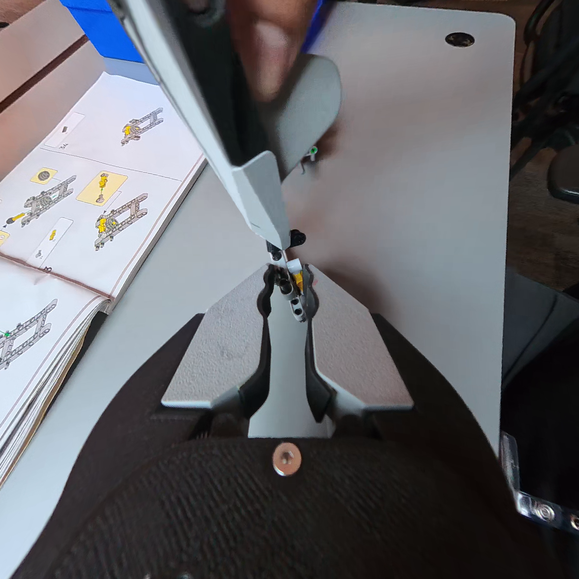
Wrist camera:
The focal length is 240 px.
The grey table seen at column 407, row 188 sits 0.22 m from the camera.
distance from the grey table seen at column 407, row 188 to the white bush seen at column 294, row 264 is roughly 0.15 m
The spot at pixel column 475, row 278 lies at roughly 0.19 m from the camera.
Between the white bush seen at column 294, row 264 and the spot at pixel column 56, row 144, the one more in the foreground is the white bush seen at column 294, row 264.
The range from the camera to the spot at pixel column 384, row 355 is 0.08 m.
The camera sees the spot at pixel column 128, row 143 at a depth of 0.26 m.
